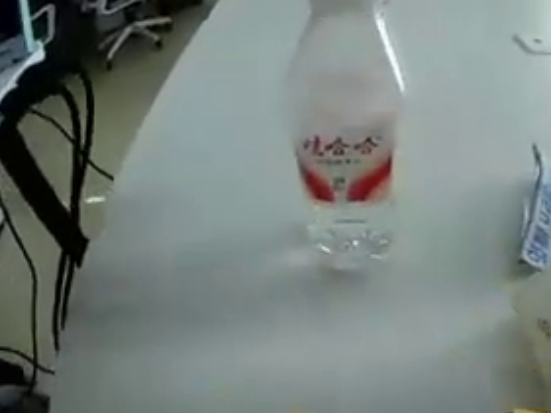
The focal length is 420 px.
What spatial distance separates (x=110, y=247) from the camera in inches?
11.88

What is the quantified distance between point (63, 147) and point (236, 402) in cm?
218.4

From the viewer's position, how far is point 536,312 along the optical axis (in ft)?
0.522

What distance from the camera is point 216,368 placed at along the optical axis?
21.9 cm

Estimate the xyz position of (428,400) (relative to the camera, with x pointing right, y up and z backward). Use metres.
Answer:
(0.072, -0.098, -0.181)

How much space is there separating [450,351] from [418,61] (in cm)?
33.2

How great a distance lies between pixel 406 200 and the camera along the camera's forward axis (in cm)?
27.7

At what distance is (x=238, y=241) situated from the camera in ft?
0.920

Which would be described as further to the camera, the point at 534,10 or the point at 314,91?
the point at 534,10

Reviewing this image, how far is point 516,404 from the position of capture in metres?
0.166

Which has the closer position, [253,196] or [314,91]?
[314,91]

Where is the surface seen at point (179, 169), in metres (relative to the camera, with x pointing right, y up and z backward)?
(-0.084, 0.032, -0.350)

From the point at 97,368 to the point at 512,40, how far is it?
0.564 metres

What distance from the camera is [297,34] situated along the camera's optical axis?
20.14 inches

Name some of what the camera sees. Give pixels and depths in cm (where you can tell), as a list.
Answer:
- clear water bottle (346, 114)
- broad white tabletop (440, 359): 19.5 cm

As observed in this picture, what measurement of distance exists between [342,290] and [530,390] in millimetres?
122

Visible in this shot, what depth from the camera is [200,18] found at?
114.13 inches
